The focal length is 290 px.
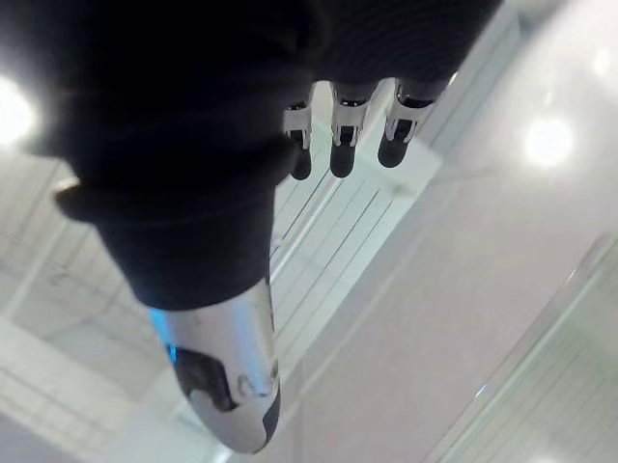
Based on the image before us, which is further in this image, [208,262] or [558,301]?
[558,301]

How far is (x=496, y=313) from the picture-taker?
565mm

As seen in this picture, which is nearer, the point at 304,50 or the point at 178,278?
the point at 304,50

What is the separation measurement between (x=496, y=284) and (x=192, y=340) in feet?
2.049

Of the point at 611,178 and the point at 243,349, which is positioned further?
the point at 611,178

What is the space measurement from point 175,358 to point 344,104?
13.2cm

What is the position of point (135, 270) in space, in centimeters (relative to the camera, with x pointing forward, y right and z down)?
(8.1, -4.5, 0.8)

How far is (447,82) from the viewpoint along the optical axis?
0.079 meters

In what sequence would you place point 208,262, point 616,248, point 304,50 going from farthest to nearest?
point 616,248 > point 208,262 > point 304,50

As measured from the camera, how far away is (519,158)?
0.534m

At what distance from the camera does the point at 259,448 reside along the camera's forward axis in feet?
0.439

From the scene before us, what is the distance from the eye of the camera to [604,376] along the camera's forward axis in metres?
0.470

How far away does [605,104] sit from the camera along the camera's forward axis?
0.459 meters

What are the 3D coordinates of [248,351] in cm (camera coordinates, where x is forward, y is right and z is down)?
(9.8, -1.7, 3.7)

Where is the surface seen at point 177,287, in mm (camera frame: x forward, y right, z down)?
(86, -36, 14)

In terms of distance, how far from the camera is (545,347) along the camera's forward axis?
52.0 centimetres

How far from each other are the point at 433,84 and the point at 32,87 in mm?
82

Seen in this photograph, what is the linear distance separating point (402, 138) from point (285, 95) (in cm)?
10.8

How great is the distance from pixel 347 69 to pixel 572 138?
63.6cm

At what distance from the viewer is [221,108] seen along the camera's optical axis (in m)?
0.047

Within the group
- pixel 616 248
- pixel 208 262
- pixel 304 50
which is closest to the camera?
pixel 304 50

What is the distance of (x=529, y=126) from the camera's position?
523mm

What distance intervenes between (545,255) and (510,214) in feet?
0.297
